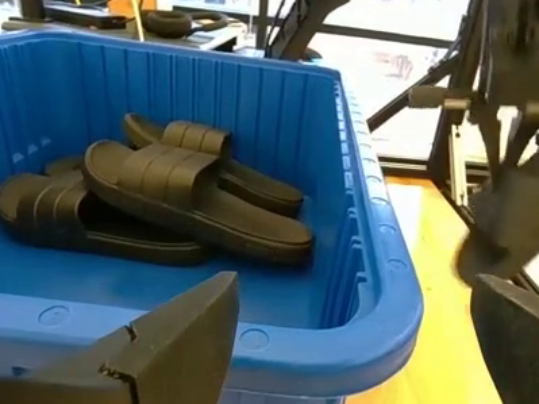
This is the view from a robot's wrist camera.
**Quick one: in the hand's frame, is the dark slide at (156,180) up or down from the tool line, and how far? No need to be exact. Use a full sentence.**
The up/down move of the end effector in its own frame that lines it up with the dark slide at (156,180) is 0.06 metres down.

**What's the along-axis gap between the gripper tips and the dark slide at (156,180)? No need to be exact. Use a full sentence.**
Along the tool axis, the dark slide at (156,180) sits beyond the tool tip by 0.34 metres.

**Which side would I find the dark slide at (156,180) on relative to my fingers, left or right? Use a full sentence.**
Relative to the end effector, the dark slide at (156,180) falls on the left.

